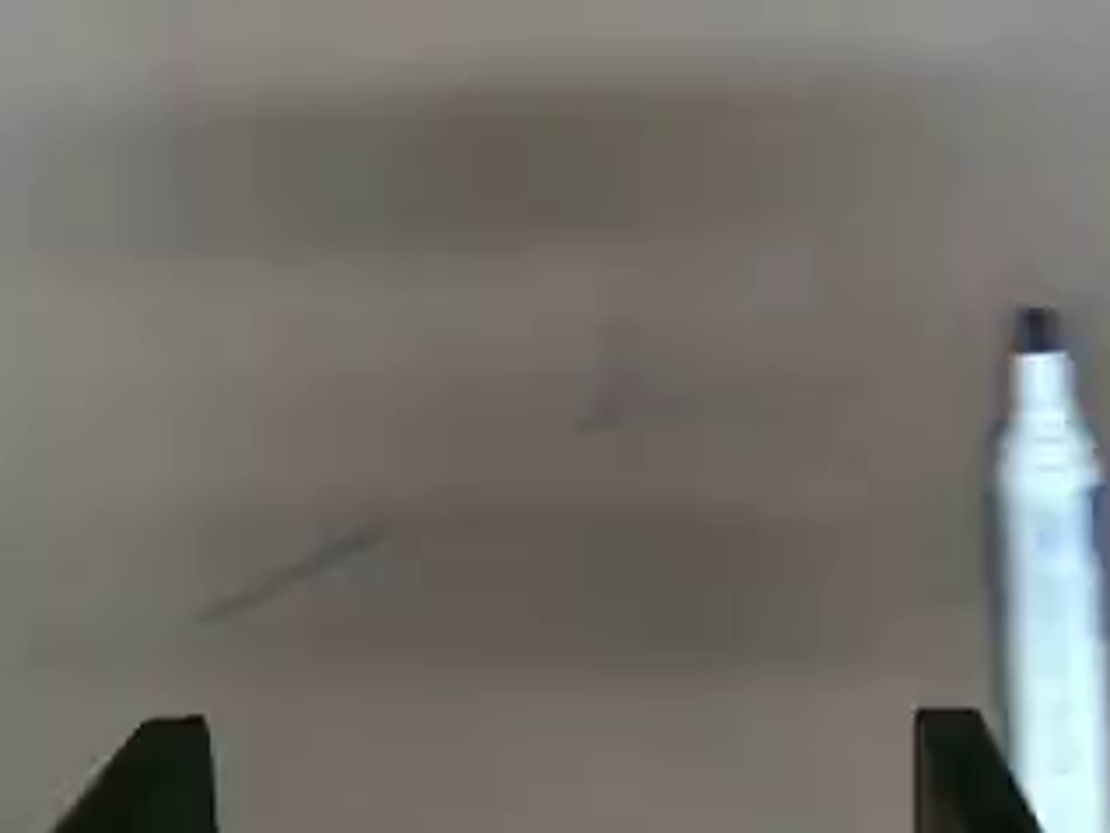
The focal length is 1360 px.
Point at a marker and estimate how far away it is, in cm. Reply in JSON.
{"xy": [1052, 537], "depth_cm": 23.4}
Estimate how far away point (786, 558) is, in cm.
24.8
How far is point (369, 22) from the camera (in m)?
0.243
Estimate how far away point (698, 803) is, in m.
0.259
